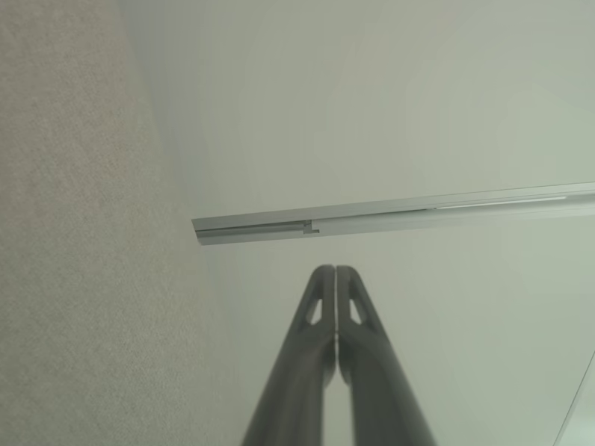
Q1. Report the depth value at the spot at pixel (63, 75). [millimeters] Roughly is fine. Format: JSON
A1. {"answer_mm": 249}

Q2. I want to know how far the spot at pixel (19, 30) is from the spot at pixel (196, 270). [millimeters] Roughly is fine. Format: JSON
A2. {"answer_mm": 267}

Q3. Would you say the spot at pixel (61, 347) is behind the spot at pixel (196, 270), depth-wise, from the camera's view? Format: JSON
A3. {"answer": false}

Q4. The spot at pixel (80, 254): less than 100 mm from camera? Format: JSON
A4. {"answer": false}

